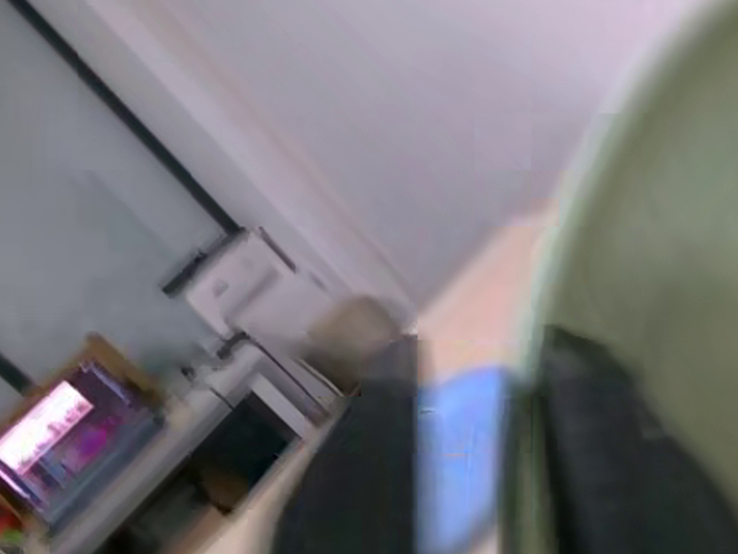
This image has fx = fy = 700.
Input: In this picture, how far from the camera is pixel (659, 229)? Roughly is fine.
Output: Somewhere near 4 in.
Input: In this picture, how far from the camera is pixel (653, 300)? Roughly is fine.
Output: Somewhere near 4 in.
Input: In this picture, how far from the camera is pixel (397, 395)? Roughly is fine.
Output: Somewhere near 3 in.
